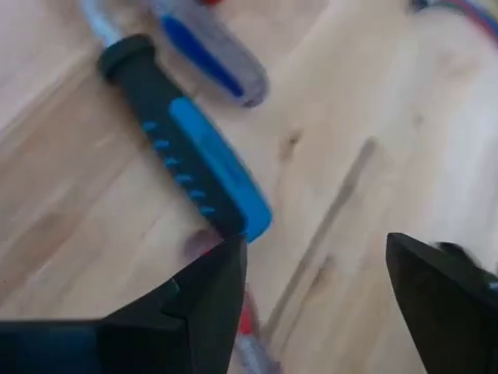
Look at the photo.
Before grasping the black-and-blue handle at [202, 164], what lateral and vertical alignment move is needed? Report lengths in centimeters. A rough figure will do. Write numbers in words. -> Left: five centimetres, up: one centimetre.
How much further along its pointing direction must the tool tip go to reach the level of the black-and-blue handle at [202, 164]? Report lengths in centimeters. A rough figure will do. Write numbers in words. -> Six centimetres.
